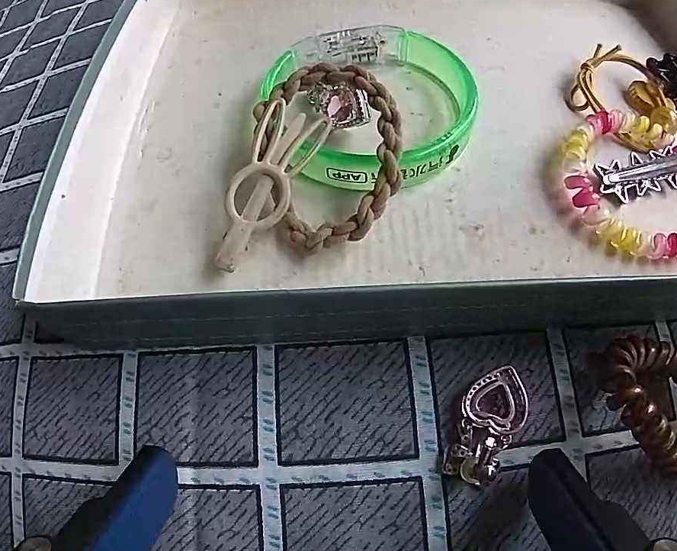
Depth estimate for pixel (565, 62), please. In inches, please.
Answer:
Roughly 7.3 in.
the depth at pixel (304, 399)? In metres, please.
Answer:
Roughly 0.127 m.
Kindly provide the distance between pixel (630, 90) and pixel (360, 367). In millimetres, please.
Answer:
Roughly 173 mm.
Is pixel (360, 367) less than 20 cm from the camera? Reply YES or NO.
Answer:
YES.
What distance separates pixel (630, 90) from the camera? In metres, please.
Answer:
Roughly 0.173 m.
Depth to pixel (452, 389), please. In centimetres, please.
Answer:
Roughly 12.6 cm.
